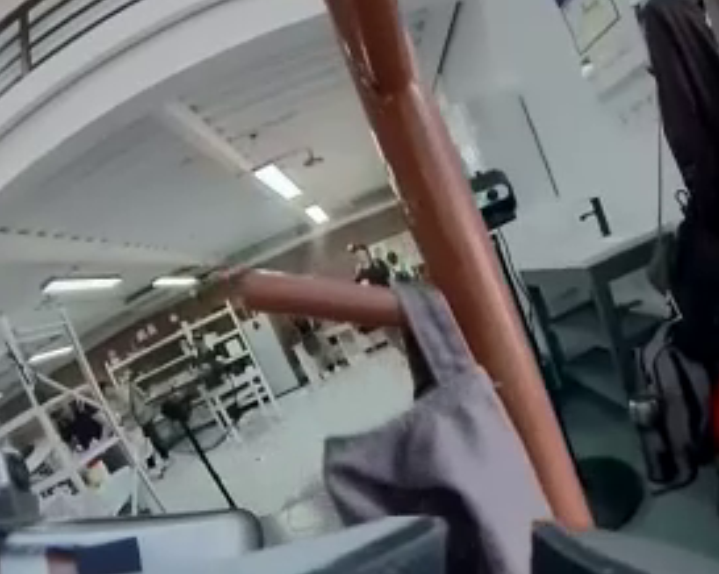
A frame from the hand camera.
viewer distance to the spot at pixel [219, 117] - 304 cm
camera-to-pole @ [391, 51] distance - 14 cm
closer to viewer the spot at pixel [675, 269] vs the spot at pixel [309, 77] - the spot at pixel [675, 269]
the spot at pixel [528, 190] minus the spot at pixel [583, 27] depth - 87 cm
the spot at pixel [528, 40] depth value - 161 cm
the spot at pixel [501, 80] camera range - 208 cm
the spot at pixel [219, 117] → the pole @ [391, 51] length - 332 cm
